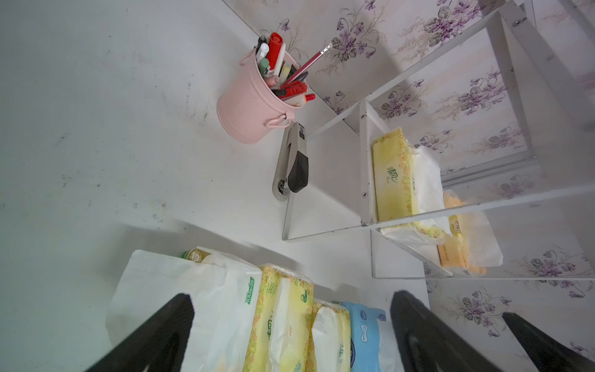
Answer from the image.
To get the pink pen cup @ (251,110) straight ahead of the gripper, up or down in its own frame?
Up.
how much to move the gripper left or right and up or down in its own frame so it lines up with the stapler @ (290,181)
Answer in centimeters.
Left 0.6 centimeters; down 6.4 centimeters.
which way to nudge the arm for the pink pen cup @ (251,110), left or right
Left.
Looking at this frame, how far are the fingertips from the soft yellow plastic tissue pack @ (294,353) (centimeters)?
About 21.7 centimeters.
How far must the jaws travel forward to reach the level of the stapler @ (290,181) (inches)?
About 9.7 inches.
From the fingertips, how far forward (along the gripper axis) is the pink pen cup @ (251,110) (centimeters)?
About 24.2 centimeters.
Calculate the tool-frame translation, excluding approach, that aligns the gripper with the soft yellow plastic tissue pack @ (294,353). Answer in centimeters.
Right 0.1 centimeters; down 20.2 centimeters.
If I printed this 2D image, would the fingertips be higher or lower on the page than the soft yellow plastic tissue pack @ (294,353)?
Higher.
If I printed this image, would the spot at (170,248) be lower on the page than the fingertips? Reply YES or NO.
NO.
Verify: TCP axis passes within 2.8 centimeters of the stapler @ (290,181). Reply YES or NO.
NO.
